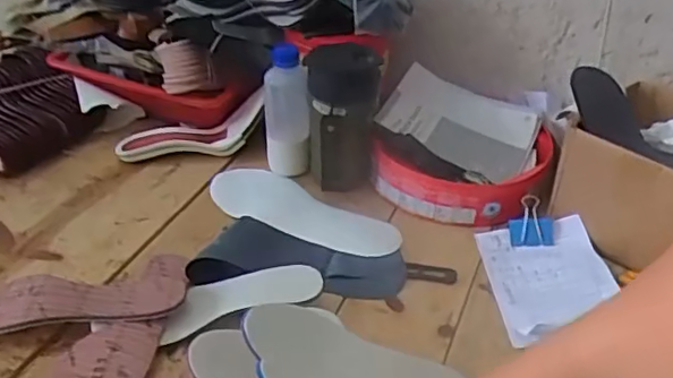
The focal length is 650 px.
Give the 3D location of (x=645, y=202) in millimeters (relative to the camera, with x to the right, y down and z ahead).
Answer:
(341, 14, 715)

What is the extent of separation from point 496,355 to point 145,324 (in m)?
0.353

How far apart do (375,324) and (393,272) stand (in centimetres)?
8.0

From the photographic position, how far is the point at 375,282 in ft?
2.380

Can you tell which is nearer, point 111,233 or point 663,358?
point 663,358

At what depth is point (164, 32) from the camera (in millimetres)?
950

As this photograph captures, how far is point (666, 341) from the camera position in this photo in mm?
252

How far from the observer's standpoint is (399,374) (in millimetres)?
577

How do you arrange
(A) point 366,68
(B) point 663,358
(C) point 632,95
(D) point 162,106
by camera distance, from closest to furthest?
(B) point 663,358, (A) point 366,68, (C) point 632,95, (D) point 162,106

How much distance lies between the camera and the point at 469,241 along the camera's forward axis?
823 mm

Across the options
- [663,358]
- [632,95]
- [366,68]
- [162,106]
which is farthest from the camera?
[162,106]

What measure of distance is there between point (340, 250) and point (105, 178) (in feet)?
1.131

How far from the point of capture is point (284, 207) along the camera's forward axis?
0.822 m

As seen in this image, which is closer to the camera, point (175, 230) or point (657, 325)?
point (657, 325)

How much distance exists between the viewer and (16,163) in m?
0.865

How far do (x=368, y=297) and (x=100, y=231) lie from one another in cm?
33.4

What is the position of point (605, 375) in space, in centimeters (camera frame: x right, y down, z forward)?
(11.5, 8.0, 27.7)

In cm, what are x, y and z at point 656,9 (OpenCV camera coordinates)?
(41.3, -23.2, 83.6)

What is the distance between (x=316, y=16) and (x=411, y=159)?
22.5 centimetres

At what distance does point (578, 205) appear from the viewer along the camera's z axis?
77.6 cm

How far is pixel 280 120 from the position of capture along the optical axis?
0.836m

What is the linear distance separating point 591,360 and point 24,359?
0.541 m

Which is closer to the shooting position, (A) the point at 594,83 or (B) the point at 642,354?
(B) the point at 642,354
